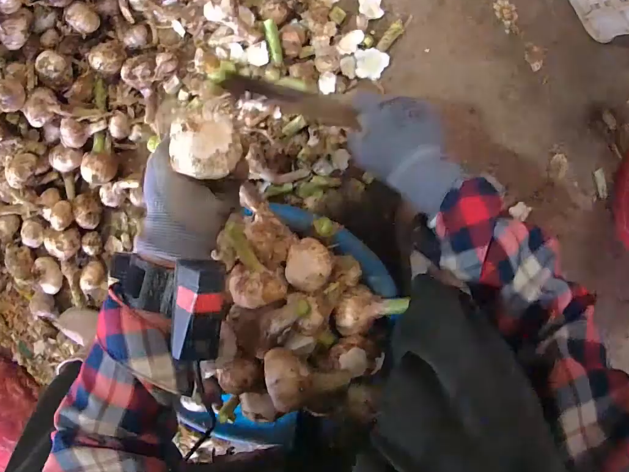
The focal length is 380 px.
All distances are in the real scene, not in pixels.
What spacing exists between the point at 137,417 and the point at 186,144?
20.7 cm

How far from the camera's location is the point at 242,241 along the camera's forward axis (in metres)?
0.345

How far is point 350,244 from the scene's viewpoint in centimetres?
40.6

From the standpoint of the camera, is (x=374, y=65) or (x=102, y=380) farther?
(x=374, y=65)

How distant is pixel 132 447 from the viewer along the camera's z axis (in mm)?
225

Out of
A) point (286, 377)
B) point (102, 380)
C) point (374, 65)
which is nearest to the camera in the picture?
point (102, 380)

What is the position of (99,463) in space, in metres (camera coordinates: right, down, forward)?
(-0.136, 0.164, 0.193)

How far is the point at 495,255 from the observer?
0.281 m

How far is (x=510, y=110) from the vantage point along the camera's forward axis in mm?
453

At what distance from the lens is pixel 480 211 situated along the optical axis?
0.921 feet

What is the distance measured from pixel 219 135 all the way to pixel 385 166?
0.481 feet

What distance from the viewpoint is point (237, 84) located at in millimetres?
288

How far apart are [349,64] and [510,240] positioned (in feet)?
0.961

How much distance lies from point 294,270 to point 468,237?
158 millimetres

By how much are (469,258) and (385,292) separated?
14.1 centimetres

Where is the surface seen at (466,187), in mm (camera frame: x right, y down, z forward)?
(128, -37, 292)

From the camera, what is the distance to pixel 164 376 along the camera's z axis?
236mm

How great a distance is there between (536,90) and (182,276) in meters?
0.516

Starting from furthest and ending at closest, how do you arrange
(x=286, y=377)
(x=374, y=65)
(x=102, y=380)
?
(x=374, y=65)
(x=286, y=377)
(x=102, y=380)

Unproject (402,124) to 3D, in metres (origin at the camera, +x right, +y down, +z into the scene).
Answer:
(0.076, -0.090, 0.298)

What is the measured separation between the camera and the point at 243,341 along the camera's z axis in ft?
1.278

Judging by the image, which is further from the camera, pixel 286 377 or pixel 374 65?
pixel 374 65
